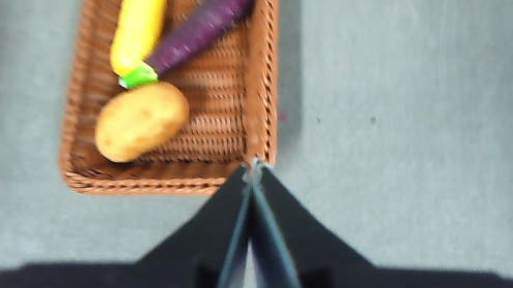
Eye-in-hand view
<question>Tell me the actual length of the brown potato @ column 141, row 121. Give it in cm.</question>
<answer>9.0 cm.</answer>
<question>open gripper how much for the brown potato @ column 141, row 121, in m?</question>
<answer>0.058 m.</answer>
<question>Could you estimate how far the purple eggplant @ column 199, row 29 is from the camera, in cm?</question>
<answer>45.0 cm.</answer>
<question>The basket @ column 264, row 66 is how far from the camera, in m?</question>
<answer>0.423 m.</answer>
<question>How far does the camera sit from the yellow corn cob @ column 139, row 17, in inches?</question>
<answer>18.3 in.</answer>
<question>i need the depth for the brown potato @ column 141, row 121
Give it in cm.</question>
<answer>41.0 cm.</answer>
